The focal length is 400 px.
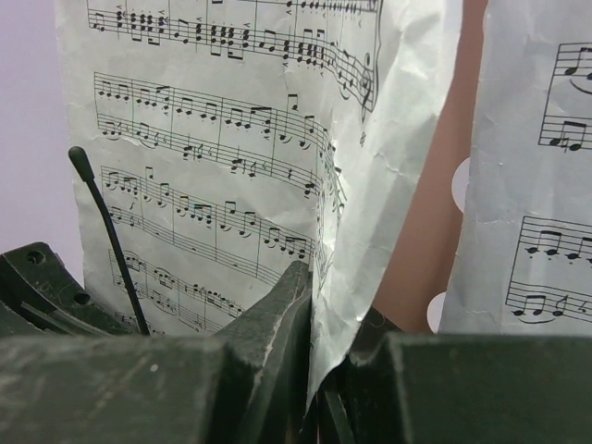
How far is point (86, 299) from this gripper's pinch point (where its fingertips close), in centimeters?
12.7

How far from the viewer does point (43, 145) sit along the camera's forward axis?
623mm

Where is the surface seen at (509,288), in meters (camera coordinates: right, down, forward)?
(0.059, 0.018, 0.107)

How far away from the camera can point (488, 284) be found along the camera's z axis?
109 millimetres

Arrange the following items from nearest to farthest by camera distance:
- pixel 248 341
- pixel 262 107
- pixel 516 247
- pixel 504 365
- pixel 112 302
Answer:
pixel 504 365 → pixel 248 341 → pixel 516 247 → pixel 262 107 → pixel 112 302

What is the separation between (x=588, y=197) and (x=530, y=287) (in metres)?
0.03

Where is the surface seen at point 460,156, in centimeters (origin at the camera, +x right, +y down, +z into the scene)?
(4.8, -1.9, 11.5)

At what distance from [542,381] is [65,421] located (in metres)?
0.04

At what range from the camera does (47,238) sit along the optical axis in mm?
672

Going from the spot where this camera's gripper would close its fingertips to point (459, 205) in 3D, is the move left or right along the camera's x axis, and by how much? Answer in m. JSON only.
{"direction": "right", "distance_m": 0.042}

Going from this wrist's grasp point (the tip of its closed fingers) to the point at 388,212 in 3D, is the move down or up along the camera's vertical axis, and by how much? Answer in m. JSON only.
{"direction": "up", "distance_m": 0.020}

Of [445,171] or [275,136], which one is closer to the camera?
[445,171]

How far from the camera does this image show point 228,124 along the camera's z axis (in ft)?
0.54

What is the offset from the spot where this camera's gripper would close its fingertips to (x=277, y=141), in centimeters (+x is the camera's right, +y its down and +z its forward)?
(-1.3, -4.9, 0.5)

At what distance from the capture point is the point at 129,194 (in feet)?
0.70

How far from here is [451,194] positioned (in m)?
0.12

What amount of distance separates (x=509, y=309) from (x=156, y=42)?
0.16 m

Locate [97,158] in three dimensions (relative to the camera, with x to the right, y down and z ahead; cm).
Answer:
(-10.2, -3.3, 21.3)

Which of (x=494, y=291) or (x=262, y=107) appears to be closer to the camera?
(x=494, y=291)

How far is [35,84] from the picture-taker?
0.59 metres

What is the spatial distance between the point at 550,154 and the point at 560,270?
0.03m

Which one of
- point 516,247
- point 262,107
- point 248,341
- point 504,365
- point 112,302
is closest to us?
point 504,365

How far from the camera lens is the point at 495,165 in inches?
4.00

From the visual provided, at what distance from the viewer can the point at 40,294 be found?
0.19 metres

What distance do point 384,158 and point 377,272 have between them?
0.02 meters

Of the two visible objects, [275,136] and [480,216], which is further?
[275,136]

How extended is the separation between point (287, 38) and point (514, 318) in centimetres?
11.4
